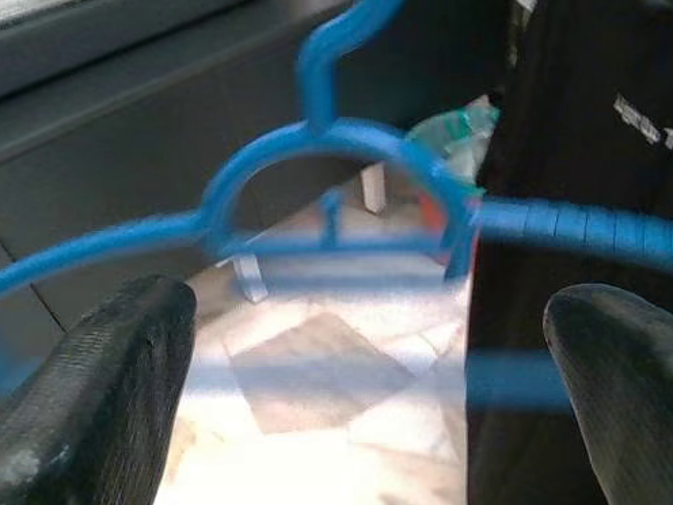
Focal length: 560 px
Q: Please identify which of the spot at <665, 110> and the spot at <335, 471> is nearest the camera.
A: the spot at <665, 110>
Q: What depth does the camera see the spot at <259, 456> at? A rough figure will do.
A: 91 cm
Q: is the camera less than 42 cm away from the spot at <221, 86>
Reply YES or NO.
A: NO
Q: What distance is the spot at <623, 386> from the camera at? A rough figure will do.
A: 8 cm
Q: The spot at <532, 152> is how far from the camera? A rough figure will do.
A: 42 cm
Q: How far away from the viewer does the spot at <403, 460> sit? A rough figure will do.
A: 87 cm
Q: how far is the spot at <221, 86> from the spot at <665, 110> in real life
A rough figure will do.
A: 65 cm
